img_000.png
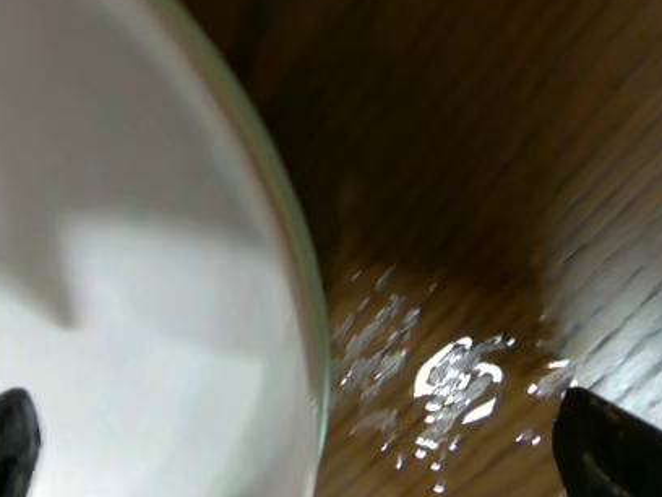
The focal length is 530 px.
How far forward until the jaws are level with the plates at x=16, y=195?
~4.2 cm

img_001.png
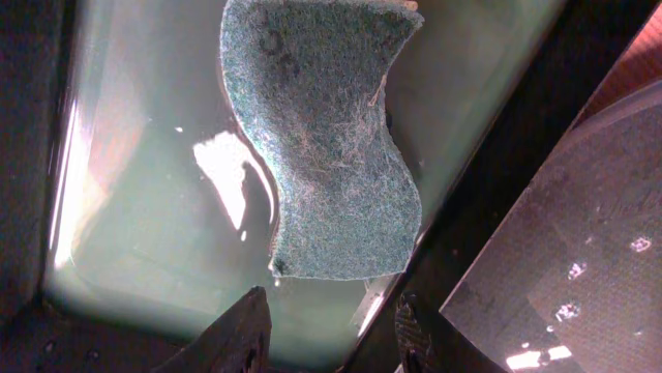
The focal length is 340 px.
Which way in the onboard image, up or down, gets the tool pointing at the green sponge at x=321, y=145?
up

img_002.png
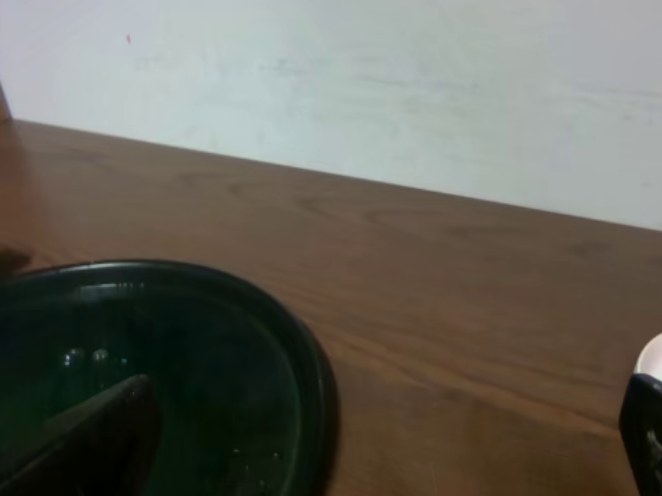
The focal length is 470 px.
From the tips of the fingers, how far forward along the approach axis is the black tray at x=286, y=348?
~20.8 cm

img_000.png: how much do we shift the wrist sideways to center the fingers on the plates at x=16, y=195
left: 6.3 cm

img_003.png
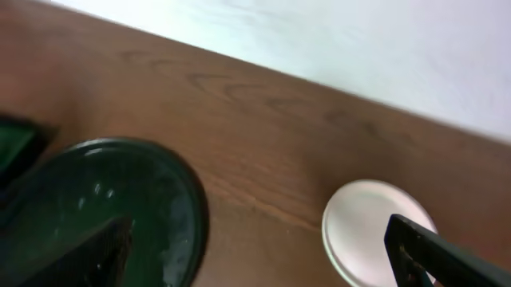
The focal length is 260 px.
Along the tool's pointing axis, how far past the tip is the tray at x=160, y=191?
~30.9 cm

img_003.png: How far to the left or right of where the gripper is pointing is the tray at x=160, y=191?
left: 16.6 cm

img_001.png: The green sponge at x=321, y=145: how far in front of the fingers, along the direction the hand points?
~5.2 cm

